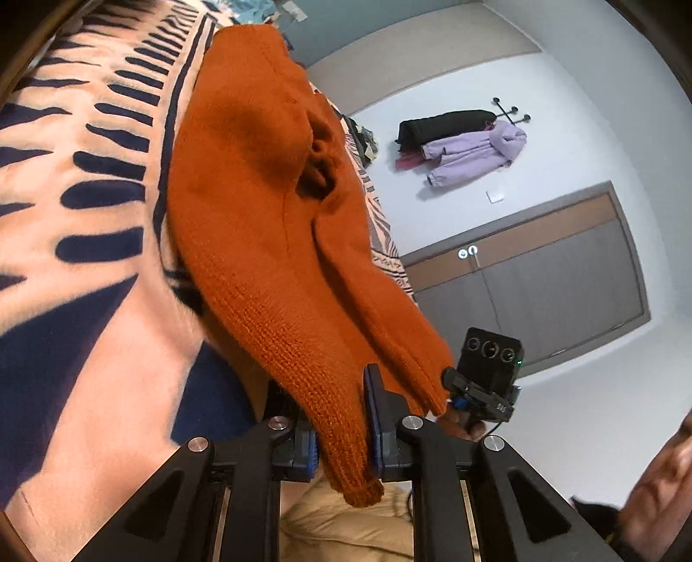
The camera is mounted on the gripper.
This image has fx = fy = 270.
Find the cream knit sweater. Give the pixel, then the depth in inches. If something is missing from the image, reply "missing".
missing
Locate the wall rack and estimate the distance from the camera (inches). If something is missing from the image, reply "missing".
x=514, y=111, 43.6 inches
